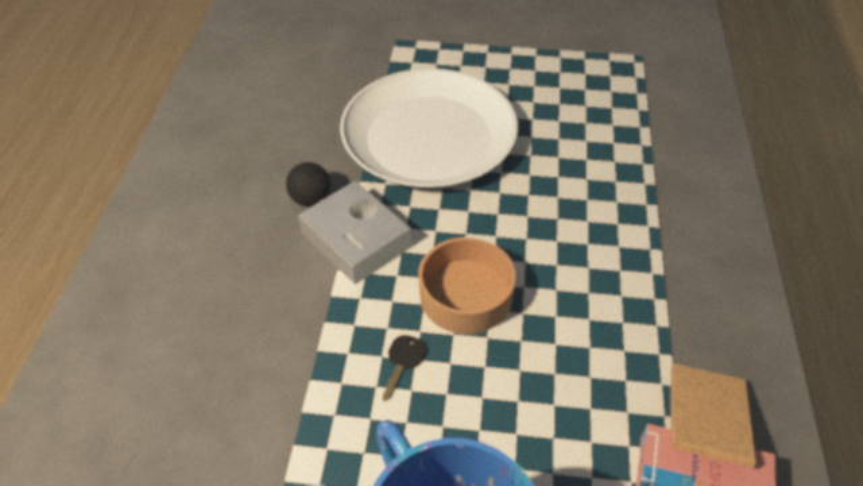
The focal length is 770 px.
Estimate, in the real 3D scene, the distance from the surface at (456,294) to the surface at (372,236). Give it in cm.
About 8 centimeters
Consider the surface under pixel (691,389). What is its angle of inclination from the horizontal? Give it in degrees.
About 19 degrees
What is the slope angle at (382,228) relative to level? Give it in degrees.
About 0 degrees
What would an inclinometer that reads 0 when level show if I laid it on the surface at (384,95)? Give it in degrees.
About 33 degrees
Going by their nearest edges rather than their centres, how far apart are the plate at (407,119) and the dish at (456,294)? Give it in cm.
About 7 centimeters
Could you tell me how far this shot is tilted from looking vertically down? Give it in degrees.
About 40 degrees
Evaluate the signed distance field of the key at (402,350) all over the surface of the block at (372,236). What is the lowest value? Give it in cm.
About 6 centimeters
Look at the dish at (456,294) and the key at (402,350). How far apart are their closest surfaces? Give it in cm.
About 2 centimeters
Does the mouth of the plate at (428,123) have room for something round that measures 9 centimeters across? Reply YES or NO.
YES
